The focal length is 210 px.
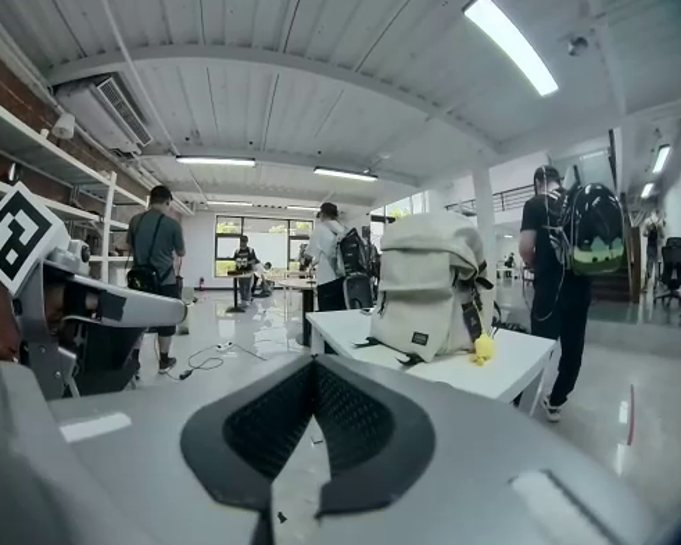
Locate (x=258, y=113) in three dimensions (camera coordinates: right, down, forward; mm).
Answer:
(-1000, -2022, 2069)

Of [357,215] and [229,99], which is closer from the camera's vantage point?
[229,99]

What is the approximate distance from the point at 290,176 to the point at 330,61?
2884 millimetres

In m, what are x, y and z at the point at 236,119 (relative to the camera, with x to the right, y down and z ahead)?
(-1.344, -2.020, 2.122)

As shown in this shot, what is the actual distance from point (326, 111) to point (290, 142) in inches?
35.30

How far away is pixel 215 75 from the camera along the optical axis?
1.329m

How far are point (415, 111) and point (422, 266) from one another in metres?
2.402

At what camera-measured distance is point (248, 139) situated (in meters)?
2.622

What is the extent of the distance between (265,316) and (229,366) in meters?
1.715

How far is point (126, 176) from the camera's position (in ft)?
7.652

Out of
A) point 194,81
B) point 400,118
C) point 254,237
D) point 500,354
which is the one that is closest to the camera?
point 500,354

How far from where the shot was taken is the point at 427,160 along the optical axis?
11.133 feet

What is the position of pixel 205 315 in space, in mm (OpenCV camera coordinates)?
(-2310, 792, 3165)

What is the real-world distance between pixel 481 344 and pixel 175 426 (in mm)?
1641

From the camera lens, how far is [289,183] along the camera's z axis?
14.534ft

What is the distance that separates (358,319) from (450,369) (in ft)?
1.639

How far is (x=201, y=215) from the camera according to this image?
4427 millimetres

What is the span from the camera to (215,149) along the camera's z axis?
2642 millimetres

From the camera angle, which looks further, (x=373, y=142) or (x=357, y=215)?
(x=357, y=215)

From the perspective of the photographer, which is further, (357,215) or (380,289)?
(357,215)

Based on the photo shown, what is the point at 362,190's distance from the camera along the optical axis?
15.285ft

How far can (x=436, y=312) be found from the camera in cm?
52.7

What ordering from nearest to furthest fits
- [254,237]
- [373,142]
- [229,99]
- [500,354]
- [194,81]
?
[500,354] → [194,81] → [229,99] → [373,142] → [254,237]
